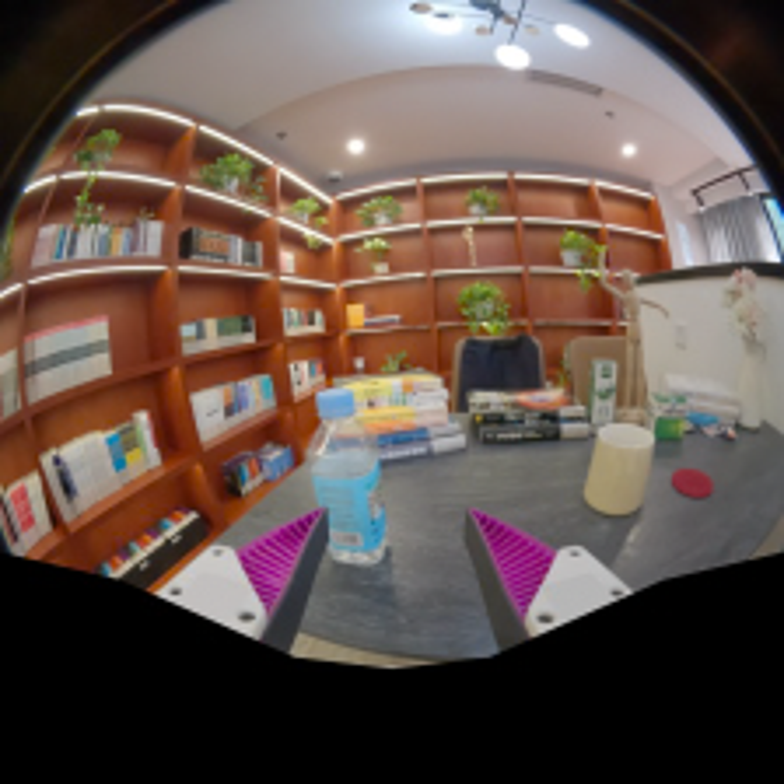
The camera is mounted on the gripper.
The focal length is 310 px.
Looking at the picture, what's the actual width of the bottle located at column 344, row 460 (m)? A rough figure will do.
0.06 m

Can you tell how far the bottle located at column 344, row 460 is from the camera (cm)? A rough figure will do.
24 cm

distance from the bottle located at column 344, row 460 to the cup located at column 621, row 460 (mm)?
279 mm

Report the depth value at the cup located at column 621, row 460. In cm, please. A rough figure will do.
25 cm

